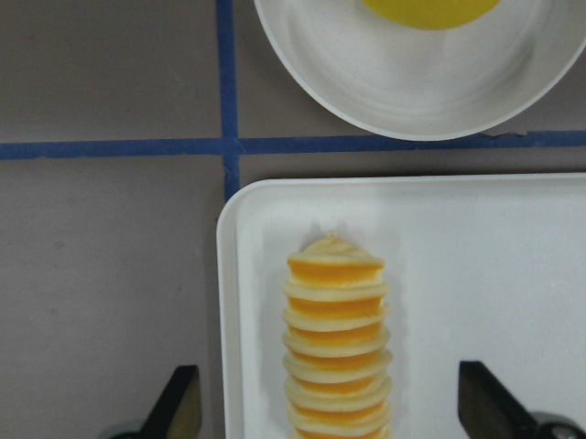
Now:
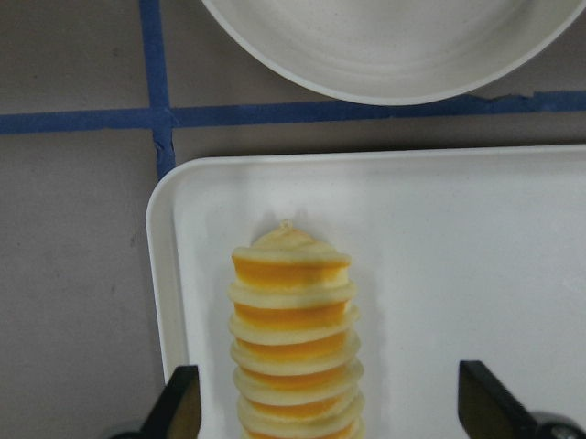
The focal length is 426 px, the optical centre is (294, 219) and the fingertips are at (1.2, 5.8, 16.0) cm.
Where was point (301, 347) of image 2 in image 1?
[347, 333]
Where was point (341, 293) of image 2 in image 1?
[378, 290]
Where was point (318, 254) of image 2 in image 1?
[360, 258]
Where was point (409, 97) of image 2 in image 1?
[432, 134]
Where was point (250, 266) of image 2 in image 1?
[306, 267]
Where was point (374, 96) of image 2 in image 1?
[403, 132]
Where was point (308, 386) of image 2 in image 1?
[350, 366]
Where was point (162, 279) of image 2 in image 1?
[226, 280]
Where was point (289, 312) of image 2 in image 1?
[338, 304]
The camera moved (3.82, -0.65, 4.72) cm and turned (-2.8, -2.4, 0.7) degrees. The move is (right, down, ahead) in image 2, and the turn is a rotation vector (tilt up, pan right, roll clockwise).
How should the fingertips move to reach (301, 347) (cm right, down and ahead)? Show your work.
Match in image 1: (347, 333)
Lens distortion: small
Without the rotation = (347, 333) rotated by (2.8, 2.4, -0.7) degrees = (366, 311)
Disparity in x = 366 - 301 = 65 px
Pixels from centre = 366 - 294 = 72 px
Depth = (focal length * move right - pixels from centre * move ahead) / disparity = (426 * 3.82 - 72 * 4.72) / 65 = (1627.32 - 339.84) / 65 = 1287.48 / 65 = 19.8 cm
Right of the camera = (x - centre x) * depth / focal length = (301 - 294) * 19.8 / 426 = 0.3 cm
Down from the camera = (y - centre y) * depth / focal length = (347 - 219) * 19.8 / 426 = 5.9 cm
From the fingertips = (right, down, depth) - fingertips = (0.3, 5.9, 19.8) - (1.2, 5.8, 16.0) = (-0.9, 0.1, 3.8) cm
Would closing now pinch that exact spot? no
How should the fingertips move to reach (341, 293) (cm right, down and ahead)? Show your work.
Match in image 1: (378, 290)
Lens distortion: small
Without the rotation = (378, 290) rotated by (2.8, 2.4, -0.7) degrees = (397, 268)
Disparity in x = 397 - 341 = 56 px
Pixels from centre = 397 - 294 = 103 px
Depth = (focal length * move right - pixels from centre * move ahead) / disparity = (426 * 3.82 - 103 * 4.72) / 56 = (1627.32 - 486.16) / 56 = 1141.16 / 56 = 20.4 cm
Right of the camera = (x - centre x) * depth / focal length = (341 - 294) * 20.4 / 426 = 2.3 cm
Down from the camera = (y - centre y) * depth / focal length = (293 - 219) * 20.4 / 426 = 3.5 cm
From the fingertips = (right, down, depth) - fingertips = (2.3, 3.5, 20.4) - (1.2, 5.8, 16.0) = (1.1, -2.3, 4.4) cm
Would closing now pinch that exact spot? no
